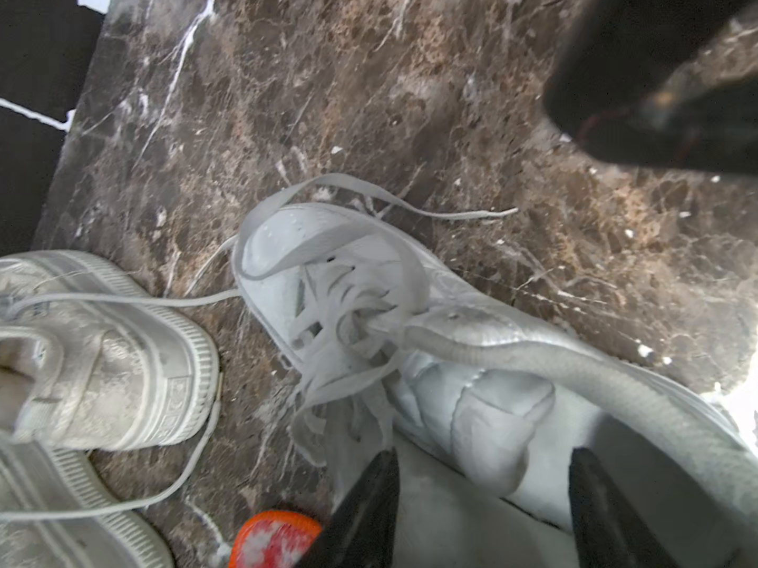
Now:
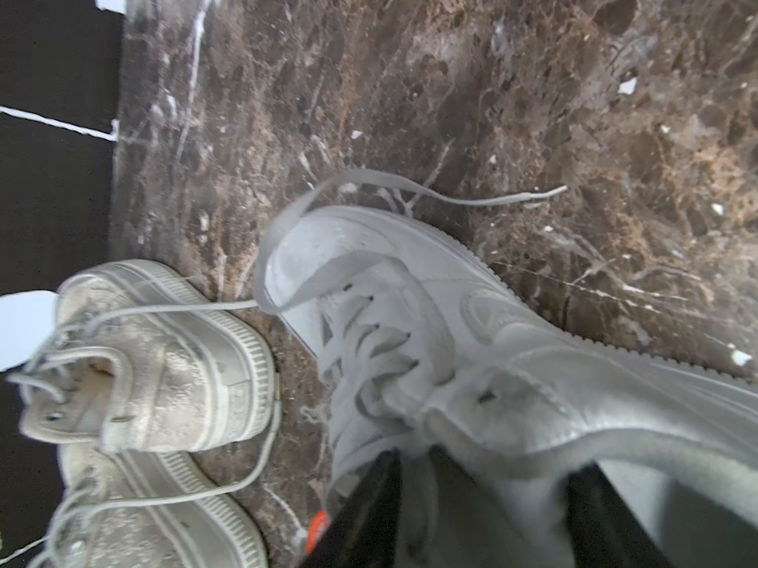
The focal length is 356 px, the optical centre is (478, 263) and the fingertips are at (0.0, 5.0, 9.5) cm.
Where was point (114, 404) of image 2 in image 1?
[40, 384]
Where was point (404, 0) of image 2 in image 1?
[393, 47]
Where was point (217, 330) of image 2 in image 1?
[161, 324]
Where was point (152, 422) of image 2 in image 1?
[79, 408]
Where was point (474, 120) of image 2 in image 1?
[444, 149]
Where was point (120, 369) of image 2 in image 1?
[49, 352]
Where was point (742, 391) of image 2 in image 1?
[645, 370]
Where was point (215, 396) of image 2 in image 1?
[153, 388]
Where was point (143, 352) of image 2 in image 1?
[76, 337]
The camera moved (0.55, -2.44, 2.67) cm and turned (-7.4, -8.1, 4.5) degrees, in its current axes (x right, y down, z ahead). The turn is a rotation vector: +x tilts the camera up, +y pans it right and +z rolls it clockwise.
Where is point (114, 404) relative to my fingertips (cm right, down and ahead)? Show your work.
In image 1: (40, 384)
Lens distortion: small
Corrected for the turn = (40, 384) rotated by (7.4, 8.1, -4.5) degrees = (167, 348)
Disparity in y = 348 - 404 = -56 px
Pixels from centre = 348 - 263 = 85 px
Depth = (focal length · move down - pixels from centre · move ahead) / disparity = (356 · (-2.44) - 85 · 2.67) / (-56) = (-868.64 - 226.95) / (-56) = -1095.59 / (-56) = 19.6 cm
Right of the camera ≈ -20.1 cm
Down from the camera ≈ 7.3 cm
Offset = (right, down, depth) - fingertips = (-20.1, 7.3, 19.6) - (0.0, 5.0, 9.5) = (-20.1, 2.3, 10.1) cm
Between the fingers? no
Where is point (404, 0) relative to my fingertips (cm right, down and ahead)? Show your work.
In image 1: (393, 47)
Lens distortion: small, but non-square pixels can throw off triangulation
Depth by eye ≈ 20.4 cm
Right of the camera ≈ -4.2 cm
Down from the camera ≈ -14.1 cm
Offset = (right, down, depth) - fingertips = (-4.2, -14.1, 20.4) - (0.0, 5.0, 9.5) = (-4.2, -19.1, 10.9) cm
Between the fingers? no
